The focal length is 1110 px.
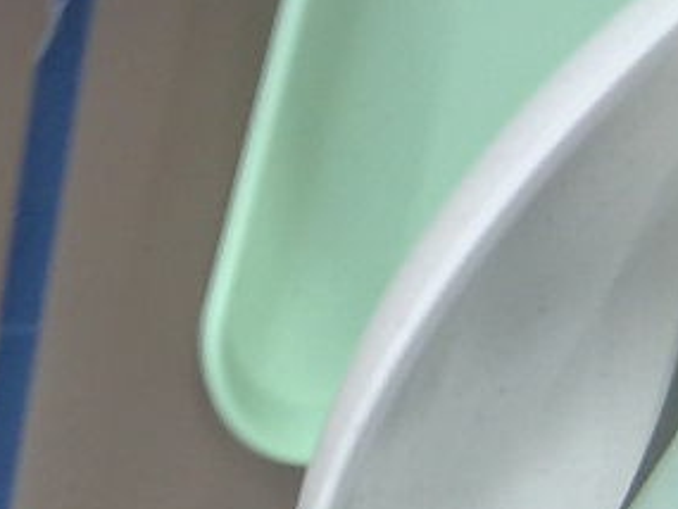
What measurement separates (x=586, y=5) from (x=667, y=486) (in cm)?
13.1

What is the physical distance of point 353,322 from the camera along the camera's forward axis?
0.267 metres

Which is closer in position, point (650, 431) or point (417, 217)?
point (650, 431)

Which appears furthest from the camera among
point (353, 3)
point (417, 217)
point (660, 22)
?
point (417, 217)

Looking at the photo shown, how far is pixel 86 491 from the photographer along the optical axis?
253 millimetres

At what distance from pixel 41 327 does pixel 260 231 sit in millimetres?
52

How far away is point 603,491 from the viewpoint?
18.0 cm

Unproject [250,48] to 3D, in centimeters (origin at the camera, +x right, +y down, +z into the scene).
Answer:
(-1.9, -4.3, 23.8)

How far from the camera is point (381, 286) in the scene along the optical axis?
0.269m

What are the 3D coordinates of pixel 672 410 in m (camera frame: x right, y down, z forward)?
(0.052, 0.025, 0.180)

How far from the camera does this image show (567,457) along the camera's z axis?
0.174m

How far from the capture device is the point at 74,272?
235 millimetres

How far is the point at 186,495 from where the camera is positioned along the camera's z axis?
26.5cm

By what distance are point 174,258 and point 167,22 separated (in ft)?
0.166

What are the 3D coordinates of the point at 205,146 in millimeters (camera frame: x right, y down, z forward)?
(-29, -23, 240)

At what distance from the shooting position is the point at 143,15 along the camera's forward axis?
0.741 ft

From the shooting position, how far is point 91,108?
22.6cm

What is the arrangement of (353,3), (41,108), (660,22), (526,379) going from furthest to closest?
(353,3) → (41,108) → (526,379) → (660,22)

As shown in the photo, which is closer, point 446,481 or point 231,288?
point 446,481

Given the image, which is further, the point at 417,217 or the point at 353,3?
the point at 417,217

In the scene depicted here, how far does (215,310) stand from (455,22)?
84mm

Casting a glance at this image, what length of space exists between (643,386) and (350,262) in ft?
0.330

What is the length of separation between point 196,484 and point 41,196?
0.083 m
